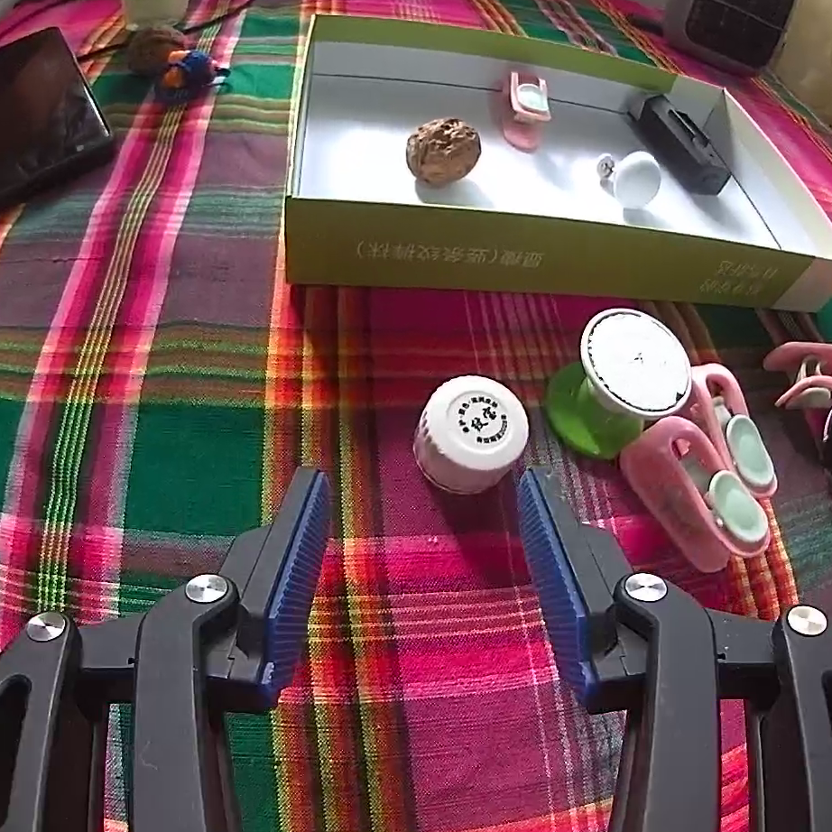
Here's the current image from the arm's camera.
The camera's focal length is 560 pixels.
<question>Of the wrinkled brown walnut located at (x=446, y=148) and the smooth white ball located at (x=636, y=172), how many sit further left in the photo than the smooth white ball: one or none?</question>
<answer>One.</answer>
<question>Towing the pink clip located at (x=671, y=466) and the smooth white ball away from the lens together, is the smooth white ball the trailing one?</question>
<answer>No.</answer>
<question>Should a planner that only sees the right half of the picture be able to grasp the smooth white ball?</question>
<answer>Yes.</answer>
<question>Which edge of the image, right or left, should be trimmed inward to remove the pink clip while keeping the wrinkled brown walnut?</question>
<answer>Right.</answer>
<question>If the pink clip were slid sideways to the farther side edge of the photo, which edge would it reach, right or left?</question>
<answer>Left.</answer>
<question>If this scene were split into depth-ordered layers for compositing, would the layer for the wrinkled brown walnut sit above the layer for the pink clip?</question>
<answer>No.</answer>
